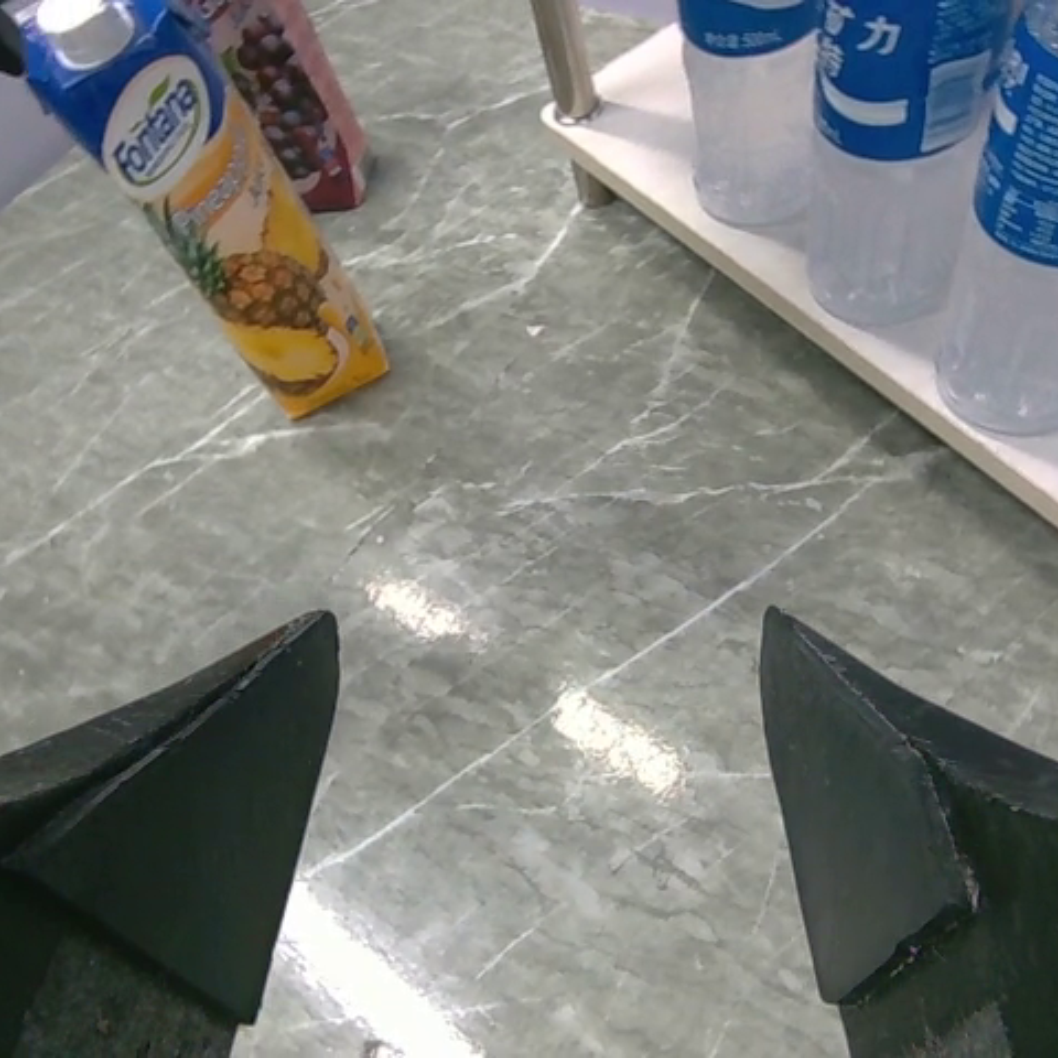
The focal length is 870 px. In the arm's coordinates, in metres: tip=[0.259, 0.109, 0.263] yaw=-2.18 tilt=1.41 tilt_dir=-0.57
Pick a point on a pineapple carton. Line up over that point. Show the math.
Pineapple carton: pixel (124, 71)
Where the gripper would land: (689, 870)
Offset right in the image: about -0.191 m
Offset up in the image: about 0.277 m
Image right, in the arm's axes = (cos(yaw), sin(yaw)) = (cos(-2.18), sin(-2.18)) = (-0.572, -0.820)
Image up, in the arm's axes = (-sin(yaw), cos(yaw)) = (0.820, -0.572)
Move = offset right * image right + offset up * image up = -0.191 * (-0.572, -0.820) + 0.277 * (0.820, -0.572) = (0.336, -0.002) m
Goal = tip + move = (0.259, 0.109) + (0.336, -0.002) = (0.595, 0.107) m
Length of the move = sqrt(0.336^2 + (-0.002)^2) = 0.336 m
Lined up before moving (within 0.02 m)? 0.336 >= 0.02, so no
